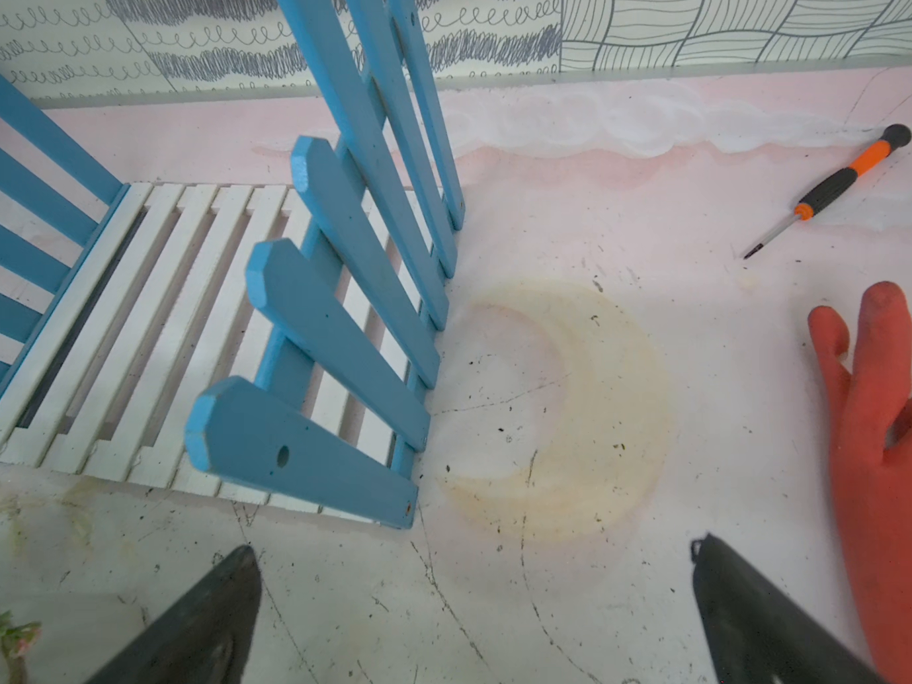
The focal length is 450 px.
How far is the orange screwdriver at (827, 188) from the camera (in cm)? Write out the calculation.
Physical span: about 13.6 cm
Edge pixels: (745, 254), (907, 127)
Apparent span = sqrt((907 - 745)^2 + (254 - 127)^2) = 206 px
Distance = focal length * physical span / apparent span = 450 * 13.6 / 206 = 29.7 cm
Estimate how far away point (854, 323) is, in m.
0.255
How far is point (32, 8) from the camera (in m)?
0.416
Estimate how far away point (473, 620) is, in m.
0.218
